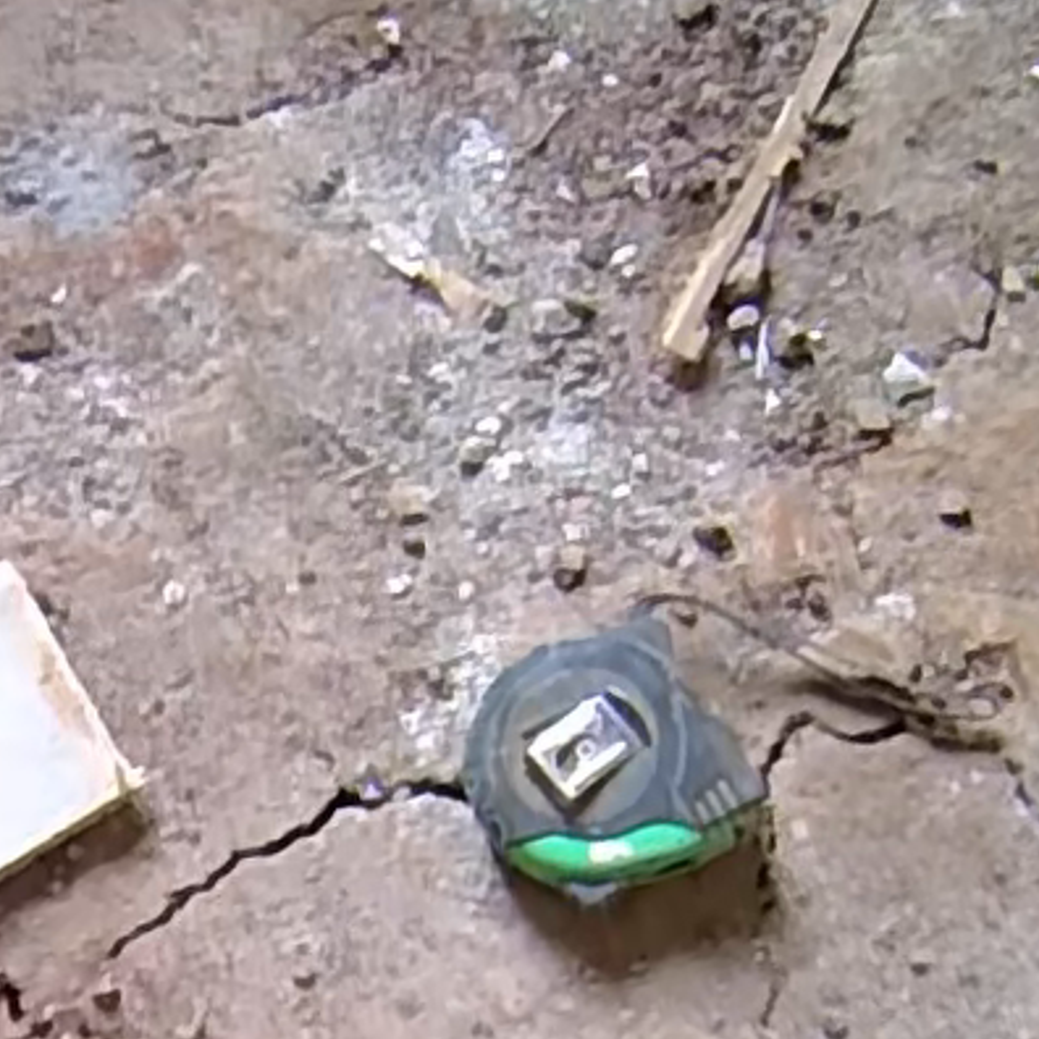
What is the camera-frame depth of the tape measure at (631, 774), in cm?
41.8
